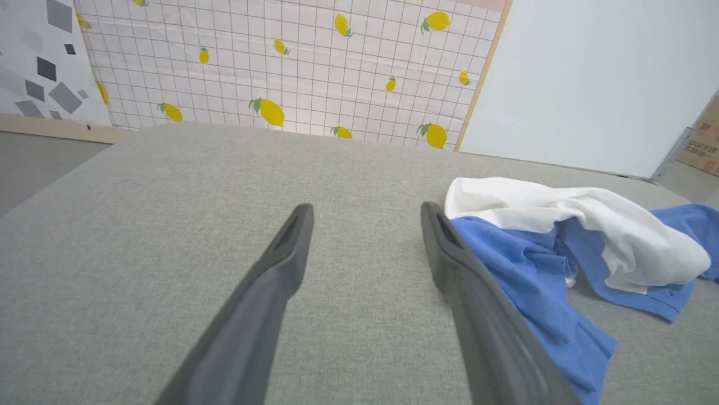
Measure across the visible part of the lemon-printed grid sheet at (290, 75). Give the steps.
True span ≈ 125.4 cm
Endpoints: (95, 75), (479, 75)
Apparent span = 479 - 95 = 384 px
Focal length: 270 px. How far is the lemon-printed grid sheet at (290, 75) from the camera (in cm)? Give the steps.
Distance from the camera = focal length × true span / apparent span = 270 × 125.4 / 384 = 88.2 cm
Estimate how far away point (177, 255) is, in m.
0.224
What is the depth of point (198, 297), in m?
0.197
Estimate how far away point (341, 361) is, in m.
0.179
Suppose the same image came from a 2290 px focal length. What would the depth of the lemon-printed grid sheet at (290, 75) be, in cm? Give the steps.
Distance from the camera = focal length × true span / apparent span = 2290 × 125.4 / 384 = 747.8 cm
